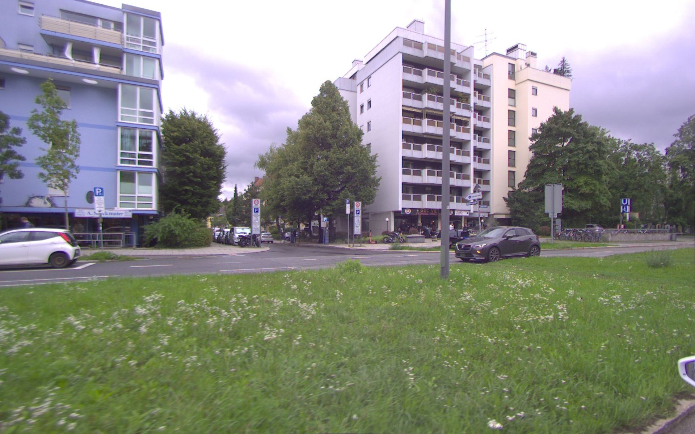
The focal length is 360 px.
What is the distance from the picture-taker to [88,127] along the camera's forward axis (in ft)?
78.0

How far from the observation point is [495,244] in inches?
594

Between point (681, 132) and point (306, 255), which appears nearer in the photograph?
point (306, 255)

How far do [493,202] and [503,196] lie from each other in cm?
335

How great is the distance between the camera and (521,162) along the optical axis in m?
50.5

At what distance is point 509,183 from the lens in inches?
2048

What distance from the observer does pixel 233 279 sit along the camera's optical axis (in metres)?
7.57

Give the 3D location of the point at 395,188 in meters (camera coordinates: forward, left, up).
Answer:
(40.31, -5.17, 3.40)

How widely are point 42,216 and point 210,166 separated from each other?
10.8 metres

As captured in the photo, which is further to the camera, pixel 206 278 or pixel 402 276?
pixel 206 278

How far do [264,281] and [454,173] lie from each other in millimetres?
39082

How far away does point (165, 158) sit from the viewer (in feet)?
95.8

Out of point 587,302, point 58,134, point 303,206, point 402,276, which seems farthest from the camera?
point 303,206

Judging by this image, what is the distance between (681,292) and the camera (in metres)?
6.48

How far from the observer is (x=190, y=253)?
20.2 metres

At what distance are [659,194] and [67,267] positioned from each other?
8454 cm

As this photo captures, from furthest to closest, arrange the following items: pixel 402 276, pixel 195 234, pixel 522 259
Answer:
pixel 195 234 → pixel 522 259 → pixel 402 276

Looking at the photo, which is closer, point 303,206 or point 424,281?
point 424,281

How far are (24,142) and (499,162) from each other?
165 feet

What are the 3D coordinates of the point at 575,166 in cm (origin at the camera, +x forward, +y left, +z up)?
(4512, -2854, 652)

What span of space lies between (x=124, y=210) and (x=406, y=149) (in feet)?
92.5

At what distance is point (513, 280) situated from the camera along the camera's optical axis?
6852 millimetres

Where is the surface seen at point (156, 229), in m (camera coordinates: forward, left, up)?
(23.27, 12.67, -0.63)
